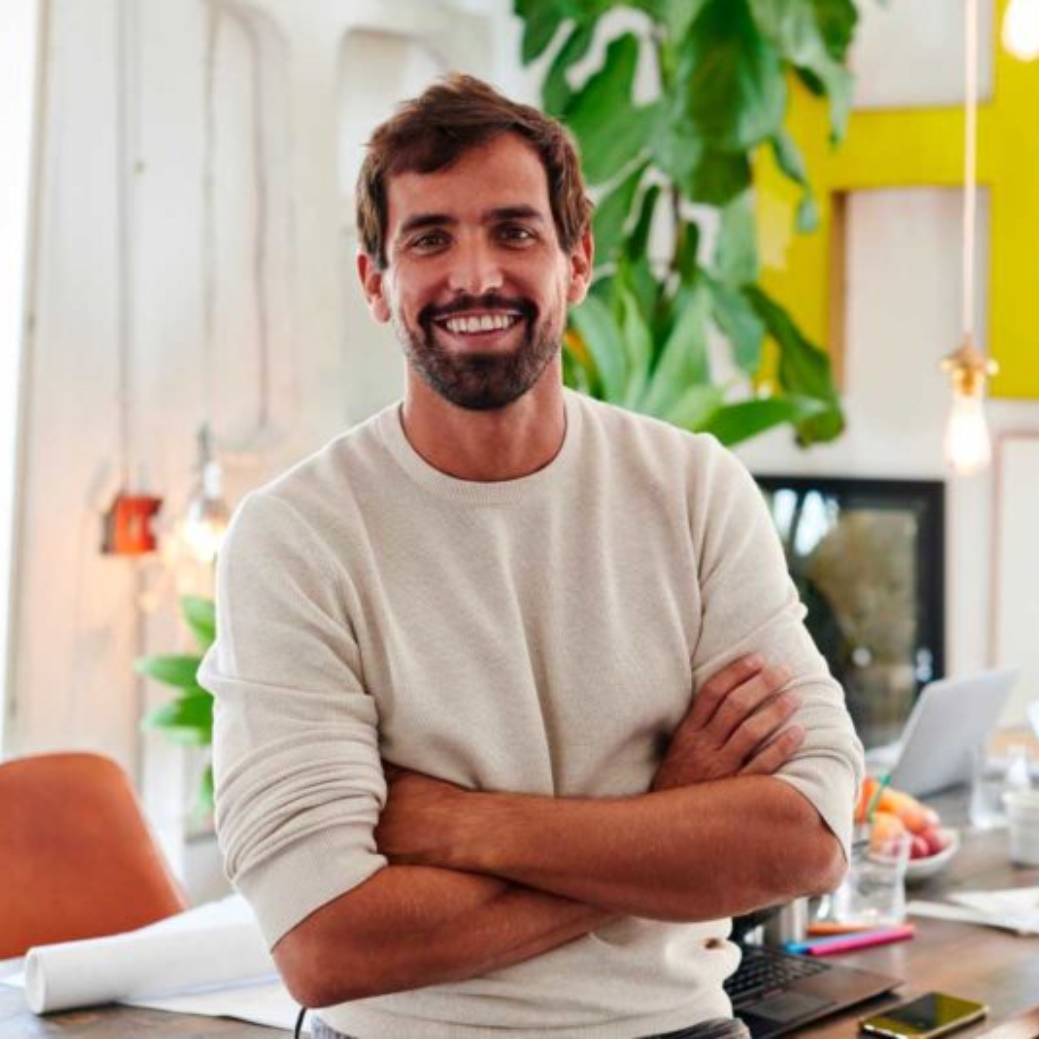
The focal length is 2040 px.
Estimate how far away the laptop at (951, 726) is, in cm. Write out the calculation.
Endpoints: (1005, 668), (903, 792)
Physical size ≈ 27.3 cm
Apparent size = √((1005 − 903)² + (792 − 668)²) = 161 px
Distance from the camera = focal length × physical size ÷ apparent size = 2040 × 27.3 ÷ 161 = 345.9 cm
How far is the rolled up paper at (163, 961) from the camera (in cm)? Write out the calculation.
Endpoints: (23, 981), (262, 934)
Physical size ≈ 28.7 cm
Apparent size = √((262 − 23)² + (981 − 934)²) = 244 px
Distance from the camera = focal length × physical size ÷ apparent size = 2040 × 28.7 ÷ 244 = 240.0 cm
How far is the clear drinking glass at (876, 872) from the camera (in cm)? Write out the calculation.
Endpoints: (871, 830), (871, 926)
Physical size ≈ 13.1 cm
Apparent size = 926 − 830 = 96 px
Distance from the camera = focal length × physical size ÷ apparent size = 2040 × 13.1 ÷ 96 = 278.4 cm
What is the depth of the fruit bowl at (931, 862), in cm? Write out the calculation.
Endpoints: (907, 881), (959, 837)
Physical size ≈ 10.2 cm
Apparent size = √((959 − 907)² + (881 − 837)²) = 68 px
Distance from the camera = focal length × physical size ÷ apparent size = 2040 × 10.2 ÷ 68 = 306.0 cm
